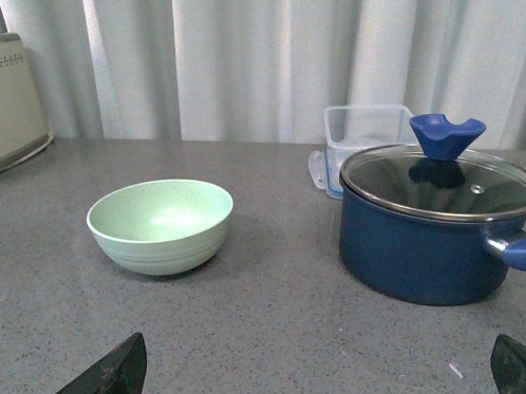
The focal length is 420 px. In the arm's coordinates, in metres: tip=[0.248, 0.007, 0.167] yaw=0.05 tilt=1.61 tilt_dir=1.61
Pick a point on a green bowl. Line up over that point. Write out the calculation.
Green bowl: at (161, 225)
Where the gripper would land: below the picture
Offset right in the picture ≈ -0.135 m
Offset up in the picture ≈ 0.336 m
Picture right, in the arm's axes = (cos(yaw), sin(yaw)) = (cos(0.05), sin(0.05)) = (0.999, 0.050)
Picture up, in the arm's axes = (-sin(yaw), cos(yaw)) = (-0.050, 0.999)
Move = offset right · picture right + offset up · picture up = -0.135 · (0.999, 0.050) + 0.336 · (-0.050, 0.999) = (-0.152, 0.329) m
Target = tip + move = (0.248, 0.007) + (-0.152, 0.329) = (0.096, 0.336) m
Length of the move = √((-0.152)² + 0.329²) = 0.362 m
Lined up before the move (within 0.02 m)? 0.362 ≥ 0.02, so no
